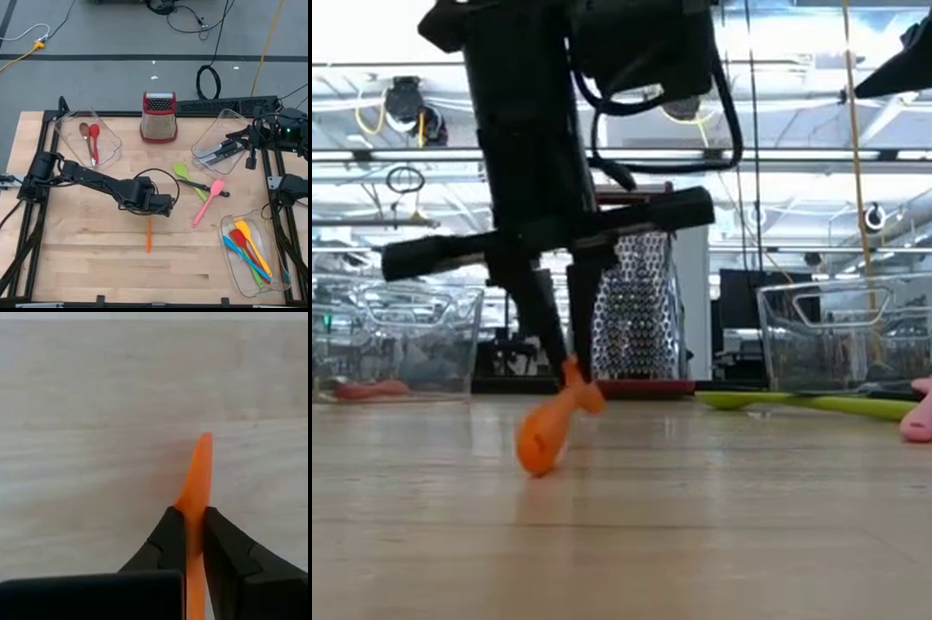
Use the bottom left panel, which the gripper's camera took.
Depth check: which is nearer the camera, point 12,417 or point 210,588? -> Point 210,588
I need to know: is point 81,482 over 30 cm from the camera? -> No
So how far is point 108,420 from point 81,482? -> About 3.0 cm
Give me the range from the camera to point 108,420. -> About 12.5 cm
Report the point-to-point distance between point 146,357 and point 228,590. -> About 10.0 cm
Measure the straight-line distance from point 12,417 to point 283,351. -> About 12.8 cm
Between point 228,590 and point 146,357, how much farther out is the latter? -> About 6.0 cm
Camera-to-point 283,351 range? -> About 13.0 cm
